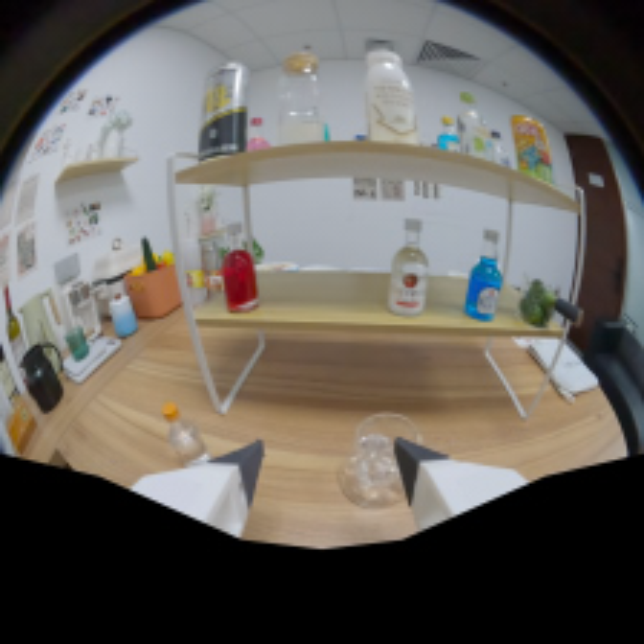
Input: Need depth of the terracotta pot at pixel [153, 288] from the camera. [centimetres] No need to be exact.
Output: 61 centimetres
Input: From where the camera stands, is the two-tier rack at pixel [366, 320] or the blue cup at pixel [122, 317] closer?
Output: the two-tier rack
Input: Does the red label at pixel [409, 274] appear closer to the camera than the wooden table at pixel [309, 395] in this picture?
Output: yes
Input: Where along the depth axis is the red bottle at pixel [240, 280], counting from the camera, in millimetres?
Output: 258 millimetres
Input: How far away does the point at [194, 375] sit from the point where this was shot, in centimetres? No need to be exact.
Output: 43 centimetres
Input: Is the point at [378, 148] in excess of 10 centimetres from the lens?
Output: yes
